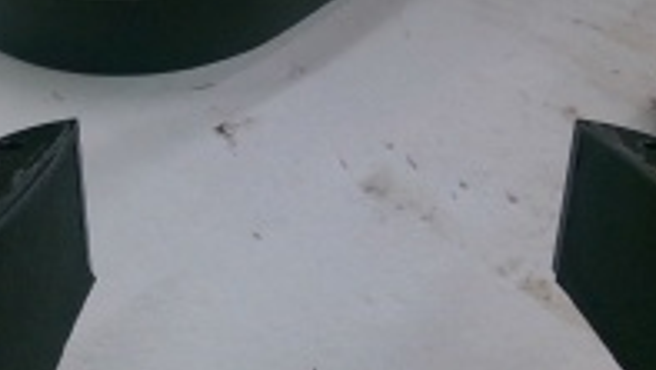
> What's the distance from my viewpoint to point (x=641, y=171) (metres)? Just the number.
0.092
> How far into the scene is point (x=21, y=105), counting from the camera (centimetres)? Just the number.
22.7
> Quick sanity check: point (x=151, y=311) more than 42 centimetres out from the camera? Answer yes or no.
no
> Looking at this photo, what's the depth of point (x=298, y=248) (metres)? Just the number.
0.196
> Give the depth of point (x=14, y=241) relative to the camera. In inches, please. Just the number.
3.1
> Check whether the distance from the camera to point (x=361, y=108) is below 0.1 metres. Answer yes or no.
no
